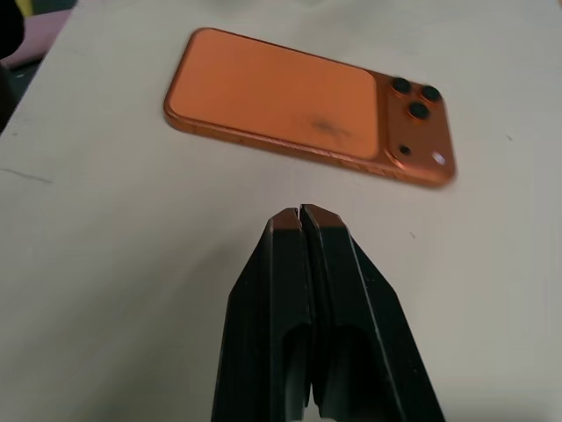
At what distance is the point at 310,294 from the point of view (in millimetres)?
63

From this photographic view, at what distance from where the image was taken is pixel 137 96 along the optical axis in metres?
0.153

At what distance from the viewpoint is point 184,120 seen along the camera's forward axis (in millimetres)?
145

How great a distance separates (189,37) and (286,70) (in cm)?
5.3

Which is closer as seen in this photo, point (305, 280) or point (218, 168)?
point (305, 280)

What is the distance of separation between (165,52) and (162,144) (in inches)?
2.13

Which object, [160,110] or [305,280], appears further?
[160,110]

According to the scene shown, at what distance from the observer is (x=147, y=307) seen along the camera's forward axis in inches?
4.28

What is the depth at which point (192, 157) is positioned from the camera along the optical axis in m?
0.144

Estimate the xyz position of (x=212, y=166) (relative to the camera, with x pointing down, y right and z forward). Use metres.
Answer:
(-0.018, -0.027, 0.145)

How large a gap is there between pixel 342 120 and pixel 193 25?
92 mm

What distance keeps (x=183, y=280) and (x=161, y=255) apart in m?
0.013

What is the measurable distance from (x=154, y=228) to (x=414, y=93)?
0.143 meters

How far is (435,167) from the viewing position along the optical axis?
159 mm

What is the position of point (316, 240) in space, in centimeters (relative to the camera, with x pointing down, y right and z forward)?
(0.6, 0.8, 7.2)

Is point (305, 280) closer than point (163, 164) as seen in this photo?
Yes

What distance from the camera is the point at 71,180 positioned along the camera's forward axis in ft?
0.425

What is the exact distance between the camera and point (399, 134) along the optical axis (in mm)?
163

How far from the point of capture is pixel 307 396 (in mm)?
65

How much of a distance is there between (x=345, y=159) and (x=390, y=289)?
9.5 cm

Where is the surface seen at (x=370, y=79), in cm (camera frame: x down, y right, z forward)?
(-6.6, 4.7, 17.5)
